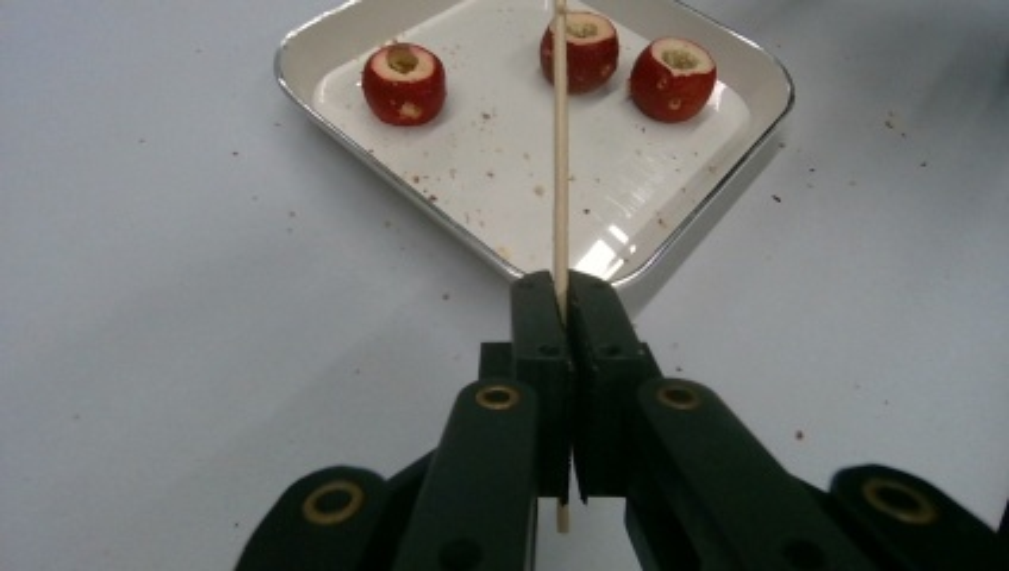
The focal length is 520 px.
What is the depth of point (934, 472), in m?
0.140
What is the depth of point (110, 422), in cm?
12.9
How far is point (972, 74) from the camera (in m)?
0.239
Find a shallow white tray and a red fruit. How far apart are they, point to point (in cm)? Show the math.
Shallow white tray: pixel (467, 162), depth ≈ 17.9 cm
Red fruit: pixel (405, 70), depth ≈ 18.1 cm
Offset in the image plane ≈ 4.0 cm
Depth offset = 18.1 - 17.9 = 0.2 cm
Straight-line distance = √(offset in the image plane² + depth offset²) = √(4.0² + 0.2²) = 4.0 cm
